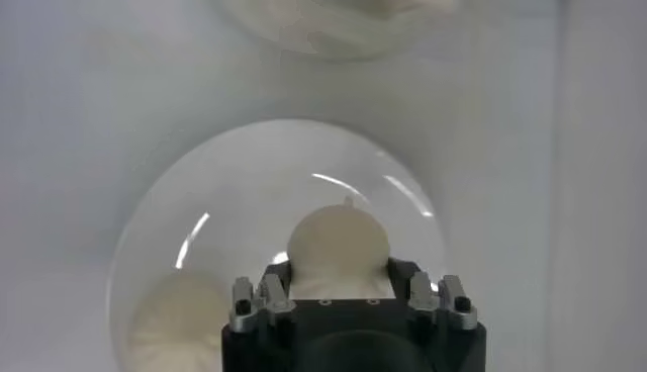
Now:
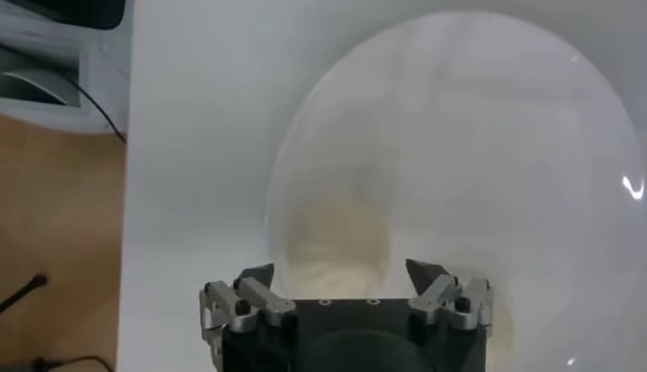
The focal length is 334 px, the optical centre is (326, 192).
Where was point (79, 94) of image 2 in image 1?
out of view
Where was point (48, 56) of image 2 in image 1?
out of view
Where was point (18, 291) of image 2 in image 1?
out of view
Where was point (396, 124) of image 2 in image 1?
[234, 210]
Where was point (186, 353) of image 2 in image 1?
out of view
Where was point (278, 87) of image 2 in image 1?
[125, 182]
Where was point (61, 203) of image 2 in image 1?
out of view
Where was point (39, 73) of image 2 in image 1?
out of view
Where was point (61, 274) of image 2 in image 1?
out of view
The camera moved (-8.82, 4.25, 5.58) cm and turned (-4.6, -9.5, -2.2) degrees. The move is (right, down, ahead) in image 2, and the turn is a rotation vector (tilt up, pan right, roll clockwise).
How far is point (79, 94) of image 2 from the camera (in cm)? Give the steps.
Same point in image 1: out of view, so can't triangulate
Depth by eye ≈ 71.3 cm
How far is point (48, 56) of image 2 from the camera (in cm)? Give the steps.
Same point in image 1: out of view, so can't triangulate
Depth by eye ≈ 70.2 cm
